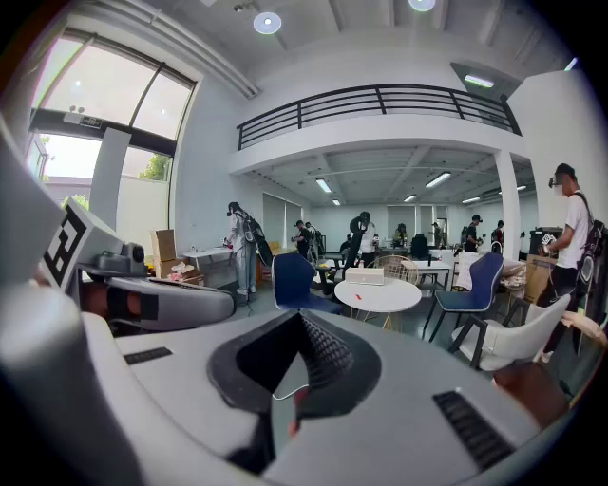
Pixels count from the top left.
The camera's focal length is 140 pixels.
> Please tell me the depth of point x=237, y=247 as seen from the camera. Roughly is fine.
around 210 cm
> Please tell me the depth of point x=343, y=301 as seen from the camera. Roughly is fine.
around 68 cm
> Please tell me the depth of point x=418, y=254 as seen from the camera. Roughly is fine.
around 416 cm
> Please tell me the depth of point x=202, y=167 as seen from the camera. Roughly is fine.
around 221 cm
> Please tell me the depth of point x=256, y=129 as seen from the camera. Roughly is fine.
around 269 cm
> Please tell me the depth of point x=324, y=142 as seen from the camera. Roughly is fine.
around 200 cm
